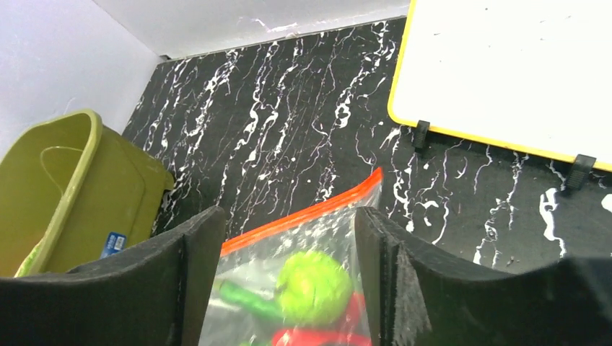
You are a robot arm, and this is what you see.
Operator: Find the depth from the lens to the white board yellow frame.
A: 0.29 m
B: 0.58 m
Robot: A
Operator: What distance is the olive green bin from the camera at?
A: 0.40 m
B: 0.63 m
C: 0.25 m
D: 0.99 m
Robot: A
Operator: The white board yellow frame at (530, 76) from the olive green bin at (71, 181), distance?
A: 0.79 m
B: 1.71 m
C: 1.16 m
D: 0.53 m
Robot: D
